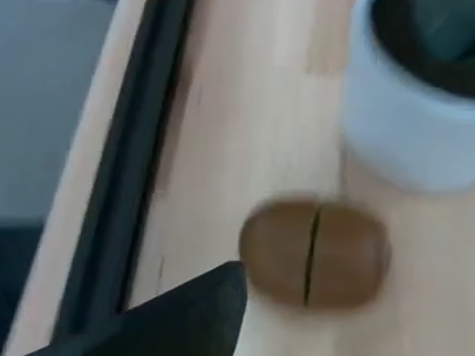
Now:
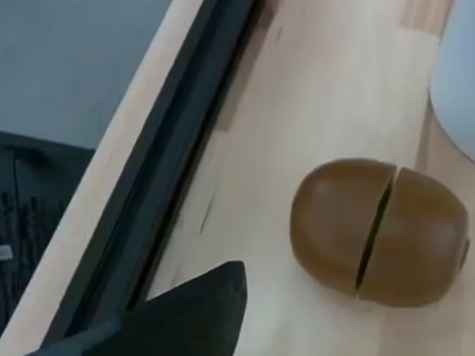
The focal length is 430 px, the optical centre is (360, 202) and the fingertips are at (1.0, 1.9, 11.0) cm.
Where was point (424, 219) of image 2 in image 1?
[352, 238]
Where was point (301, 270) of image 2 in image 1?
[256, 291]
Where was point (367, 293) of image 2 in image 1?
[314, 302]
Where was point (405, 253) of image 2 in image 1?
[342, 266]
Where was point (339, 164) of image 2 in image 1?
[271, 207]
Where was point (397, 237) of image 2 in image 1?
[333, 255]
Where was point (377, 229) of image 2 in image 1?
[313, 252]
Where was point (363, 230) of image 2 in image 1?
[302, 255]
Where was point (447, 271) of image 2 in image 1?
[376, 276]
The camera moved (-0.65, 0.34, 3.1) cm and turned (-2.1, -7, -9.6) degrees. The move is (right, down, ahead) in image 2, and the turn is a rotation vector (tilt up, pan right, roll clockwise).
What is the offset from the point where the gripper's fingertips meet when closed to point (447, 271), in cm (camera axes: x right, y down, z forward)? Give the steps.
Match in image 1: (376, 276)
Lens distortion: small
Without the rotation = (376, 276) rotated by (2.1, 7, 9.6) degrees = (417, 267)
Parallax in x = 417 - 447 = -30 px
Pixels from centre = 417 - 360 = 57 px
Depth = (focal length * move right - pixels from centre * move ahead) / parallax = (430 * (-0.65) - 57 * 3.1) / (-30) = (-279.5 - 176.7) / (-30) = -456.2 / (-30) = 15.2 cm
Right of the camera = (x - centre x) * depth / focal length = (447 - 360) * 15.2 / 430 = 3.1 cm
Down from the camera = (y - centre y) * depth / focal length = (271 - 202) * 15.2 / 430 = 2.4 cm
Offset = (right, down, depth) - fingertips = (3.1, 2.4, 15.2) - (1.0, 1.9, 11.0) = (2.1, 0.5, 4.2) cm
Would closing now pinch that exact spot? no
